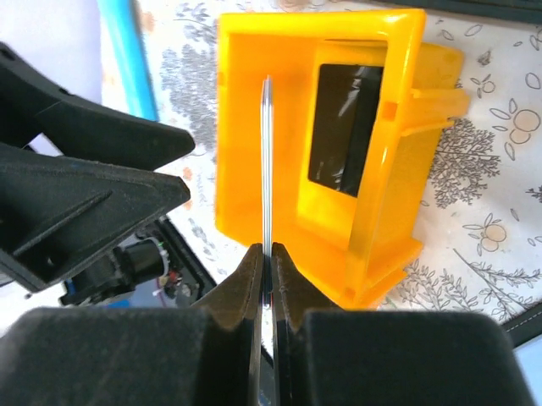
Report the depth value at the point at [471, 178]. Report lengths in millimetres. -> 183
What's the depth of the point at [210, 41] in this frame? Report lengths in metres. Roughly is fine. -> 0.32
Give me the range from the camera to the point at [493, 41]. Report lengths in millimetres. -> 161
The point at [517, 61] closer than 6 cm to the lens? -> no
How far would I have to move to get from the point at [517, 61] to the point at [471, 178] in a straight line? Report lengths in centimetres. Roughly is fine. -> 6
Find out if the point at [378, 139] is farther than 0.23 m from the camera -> no
